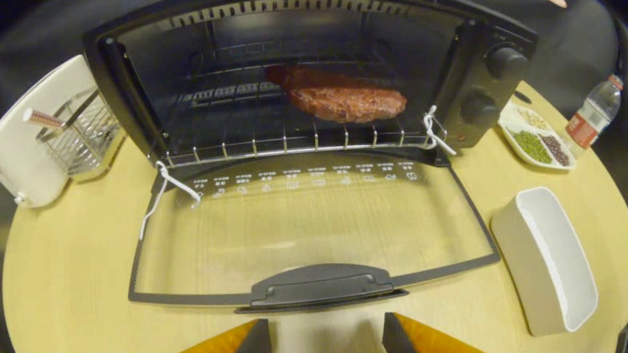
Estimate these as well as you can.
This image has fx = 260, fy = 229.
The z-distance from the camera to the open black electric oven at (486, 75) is 160 mm.
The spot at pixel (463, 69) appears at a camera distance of 163 mm.
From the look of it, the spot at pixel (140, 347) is 126 mm from the camera.
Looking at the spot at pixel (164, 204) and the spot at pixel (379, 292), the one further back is the spot at pixel (164, 204).
